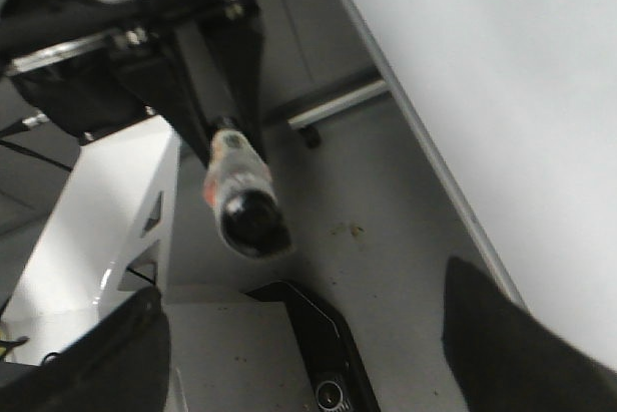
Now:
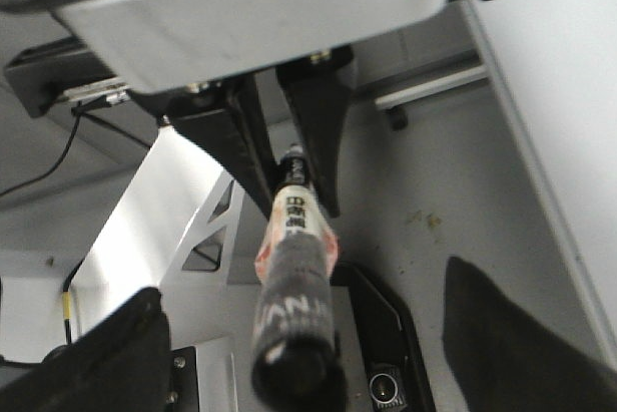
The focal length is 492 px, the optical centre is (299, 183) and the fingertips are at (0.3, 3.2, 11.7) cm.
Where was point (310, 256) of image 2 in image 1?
[249, 157]
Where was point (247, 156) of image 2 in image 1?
[185, 107]
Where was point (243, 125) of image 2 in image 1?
[179, 76]
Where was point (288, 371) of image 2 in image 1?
[246, 217]
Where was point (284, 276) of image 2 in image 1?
[231, 162]
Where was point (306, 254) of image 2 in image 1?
[246, 156]
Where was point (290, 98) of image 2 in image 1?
[214, 55]
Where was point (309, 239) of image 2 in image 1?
[245, 149]
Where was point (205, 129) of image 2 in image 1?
[147, 82]
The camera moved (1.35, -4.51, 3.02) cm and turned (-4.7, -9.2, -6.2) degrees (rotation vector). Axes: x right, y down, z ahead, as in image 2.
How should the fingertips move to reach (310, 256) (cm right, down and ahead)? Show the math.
Match in image 1: (249, 157)
Lens distortion: small
Corrected for the turn = (249, 157) rotated by (4.7, 9.2, 6.2) degrees = (333, 115)
Parallax in y = 115 - 256 = -141 px
Pixels from centre = 115 - 183 = -68 px
Depth = (focal length × move down - pixels from centre × move ahead) / parallax = (492 × (-4.51) - (-68) × 3.02) / (-141) = (-2218.92 - (-205.36)) / (-141) = -2013.56 / (-141) = 14.3 cm
Right of the camera = (x - centre x) × depth / focal length = (310 - 299) × 14.3 / 492 = 0.3 cm
Down from the camera = (y - centre y) × depth / focal length = (256 - 183) × 14.3 / 492 = 2.1 cm
From the fingertips = (right, down, depth) - fingertips = (0.3, 2.1, 14.3) - (0.3, 3.2, 11.7) = (0.0, -1.1, 2.6) cm
Is that point where the fingertips would close? no
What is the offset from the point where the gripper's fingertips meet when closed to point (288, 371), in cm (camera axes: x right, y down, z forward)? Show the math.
Match in image 1: (246, 217)
Lens distortion: small
Corrected for the turn = (246, 217) rotated by (4.7, 9.2, 6.2) degrees = (324, 175)
Parallax in y = 175 - 371 = -196 px
Pixels from centre = 175 - 183 = -8 px
Depth = (focal length × move down - pixels from centre × move ahead) / parallax = (492 × (-4.51) - (-8) × 3.02) / (-196) = (-2218.92 - (-24.16)) / (-196) = -2194.76 / (-196) = 11.2 cm
Right of the camera = (x - centre x) × depth / focal length = (288 - 299) × 11.2 / 492 = -0.3 cm
Down from the camera = (y - centre y) × depth / focal length = (371 - 183) × 11.2 / 492 = 4.3 cm
From the fingertips = (right, down, depth) - fingertips = (-0.3, 4.3, 11.2) - (0.3, 3.2, 11.7) = (-0.6, 1.1, -0.5) cm
Is that point where the fingertips would close? yes
